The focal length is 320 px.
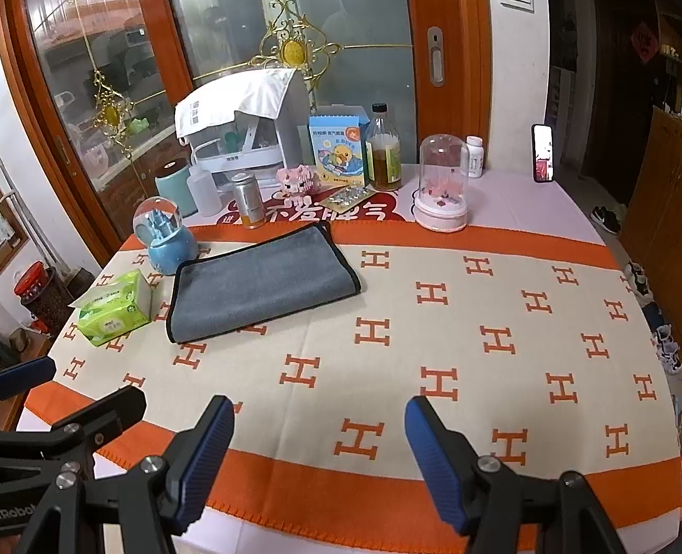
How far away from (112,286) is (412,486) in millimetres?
555

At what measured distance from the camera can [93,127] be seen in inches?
34.33

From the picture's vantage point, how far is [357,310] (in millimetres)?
450

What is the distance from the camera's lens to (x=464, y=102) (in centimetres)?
68.0

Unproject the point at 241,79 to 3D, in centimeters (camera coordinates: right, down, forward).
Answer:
(-21.3, -46.1, 60.0)

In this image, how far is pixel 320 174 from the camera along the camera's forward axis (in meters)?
0.744

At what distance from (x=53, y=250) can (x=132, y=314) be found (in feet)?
4.808

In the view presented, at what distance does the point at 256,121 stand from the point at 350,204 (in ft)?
0.966

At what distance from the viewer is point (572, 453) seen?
0.840 feet

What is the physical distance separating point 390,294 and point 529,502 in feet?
1.341

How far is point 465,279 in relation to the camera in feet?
1.560

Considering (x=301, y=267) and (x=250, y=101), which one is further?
(x=250, y=101)

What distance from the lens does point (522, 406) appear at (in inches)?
12.37

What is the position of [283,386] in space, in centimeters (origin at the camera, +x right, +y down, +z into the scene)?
(-7.0, 13.4, 36.9)

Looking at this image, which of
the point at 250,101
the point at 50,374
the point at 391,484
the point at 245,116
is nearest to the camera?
the point at 50,374

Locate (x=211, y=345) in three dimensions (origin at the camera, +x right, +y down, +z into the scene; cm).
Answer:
(-18.7, 9.7, 42.4)

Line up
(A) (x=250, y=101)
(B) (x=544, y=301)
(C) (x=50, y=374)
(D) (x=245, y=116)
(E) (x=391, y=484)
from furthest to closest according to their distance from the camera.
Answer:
1. (D) (x=245, y=116)
2. (A) (x=250, y=101)
3. (B) (x=544, y=301)
4. (E) (x=391, y=484)
5. (C) (x=50, y=374)

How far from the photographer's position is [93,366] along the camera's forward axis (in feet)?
1.351

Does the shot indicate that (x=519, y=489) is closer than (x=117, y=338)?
Yes

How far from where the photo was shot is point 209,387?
37.4 centimetres

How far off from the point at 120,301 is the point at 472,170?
31.98 inches

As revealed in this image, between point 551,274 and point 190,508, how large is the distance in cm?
57.9

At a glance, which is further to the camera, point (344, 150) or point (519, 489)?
point (344, 150)
